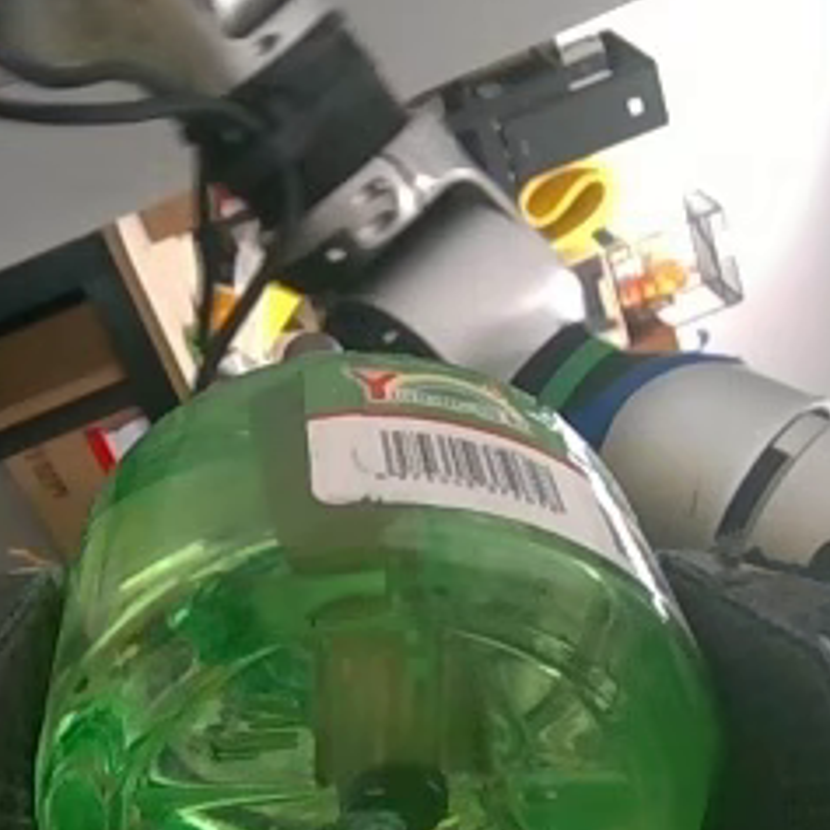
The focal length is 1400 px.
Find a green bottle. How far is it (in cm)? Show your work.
Pixel: (376, 754)
Endpoints: (61, 647), (711, 771)
Size in the image = √((711 - 61)² + (771 - 647)²) = 662 px
Actual size ≈ 4.0 cm
Depth = focal length · actual size / size in the image = 1400 · 4.0 / 662 = 8.5 cm
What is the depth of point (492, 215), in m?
0.391
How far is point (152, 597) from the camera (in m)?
0.081
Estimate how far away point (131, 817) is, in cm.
8.7
